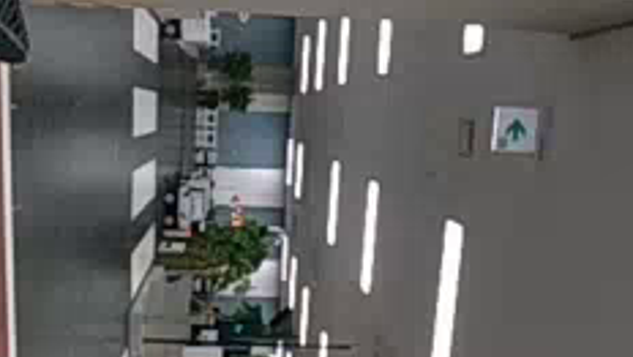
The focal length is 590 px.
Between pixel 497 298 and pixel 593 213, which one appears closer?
pixel 593 213

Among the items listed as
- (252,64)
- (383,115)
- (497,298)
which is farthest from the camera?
(252,64)

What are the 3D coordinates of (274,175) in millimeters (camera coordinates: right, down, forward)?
(-832, -44, 11341)

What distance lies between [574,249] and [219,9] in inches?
77.06

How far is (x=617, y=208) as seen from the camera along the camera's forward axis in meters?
2.550

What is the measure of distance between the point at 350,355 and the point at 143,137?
3.695 meters

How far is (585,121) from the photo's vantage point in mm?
2823

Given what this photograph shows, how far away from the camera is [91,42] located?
14.614 feet

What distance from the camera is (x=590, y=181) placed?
275.8 cm

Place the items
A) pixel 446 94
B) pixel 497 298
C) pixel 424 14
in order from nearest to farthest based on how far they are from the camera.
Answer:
1. pixel 424 14
2. pixel 497 298
3. pixel 446 94

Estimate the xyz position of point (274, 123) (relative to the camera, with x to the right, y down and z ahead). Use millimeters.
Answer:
(-829, -1030, 11319)

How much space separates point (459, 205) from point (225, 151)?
7588 millimetres

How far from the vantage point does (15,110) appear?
9.633 ft

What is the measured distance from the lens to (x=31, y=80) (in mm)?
3165

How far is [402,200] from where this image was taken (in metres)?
5.583

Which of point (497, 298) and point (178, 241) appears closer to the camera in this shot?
point (497, 298)

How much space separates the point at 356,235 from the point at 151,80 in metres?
3.290

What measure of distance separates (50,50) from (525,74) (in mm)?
2760

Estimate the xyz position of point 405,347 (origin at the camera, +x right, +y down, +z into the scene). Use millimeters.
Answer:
(776, 1503, 5248)

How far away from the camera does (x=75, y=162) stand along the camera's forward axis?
4.077m

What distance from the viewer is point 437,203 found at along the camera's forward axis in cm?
466.0

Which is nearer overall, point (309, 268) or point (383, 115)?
point (383, 115)

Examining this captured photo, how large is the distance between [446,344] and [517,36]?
2150mm
